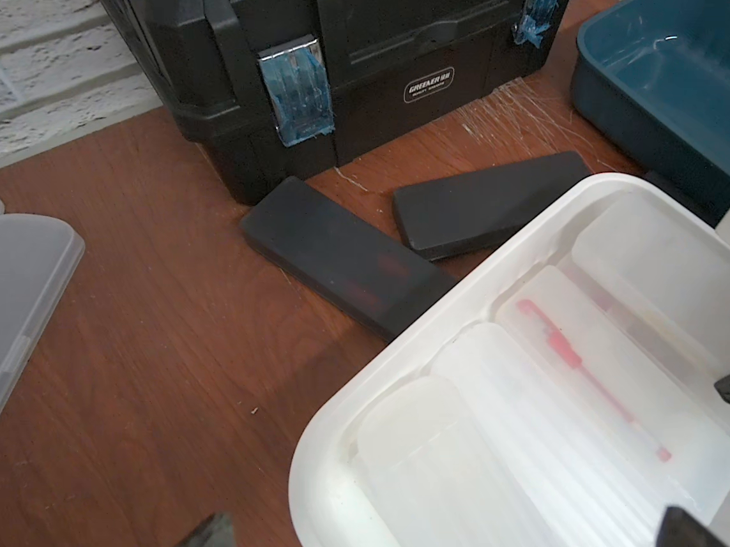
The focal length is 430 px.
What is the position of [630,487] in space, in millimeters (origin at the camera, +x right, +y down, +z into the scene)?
(188, 143, 271)

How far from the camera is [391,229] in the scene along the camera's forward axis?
40.8 cm

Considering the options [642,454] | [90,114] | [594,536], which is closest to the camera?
[594,536]

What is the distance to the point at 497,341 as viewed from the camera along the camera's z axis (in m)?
0.326

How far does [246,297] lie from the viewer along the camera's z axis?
1.272ft

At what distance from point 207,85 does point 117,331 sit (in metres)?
0.196

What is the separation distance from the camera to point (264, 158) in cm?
38.2

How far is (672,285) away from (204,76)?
1.221 ft

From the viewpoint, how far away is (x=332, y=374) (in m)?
0.349

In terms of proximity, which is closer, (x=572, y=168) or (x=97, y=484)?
(x=97, y=484)

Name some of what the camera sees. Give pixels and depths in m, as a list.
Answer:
- frosted pencil case (662,270): 0.310 m
- teal box (728,78): 0.463 m
- white storage box (311,456): 0.252 m

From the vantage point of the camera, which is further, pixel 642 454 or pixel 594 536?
pixel 642 454

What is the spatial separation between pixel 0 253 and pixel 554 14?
547mm

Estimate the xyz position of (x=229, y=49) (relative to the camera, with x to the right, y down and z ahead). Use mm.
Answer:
(-82, -134, 301)

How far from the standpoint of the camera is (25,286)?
1.332 feet

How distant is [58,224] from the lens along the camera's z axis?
437mm

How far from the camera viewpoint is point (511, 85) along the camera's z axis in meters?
0.488

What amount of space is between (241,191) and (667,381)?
39.4cm
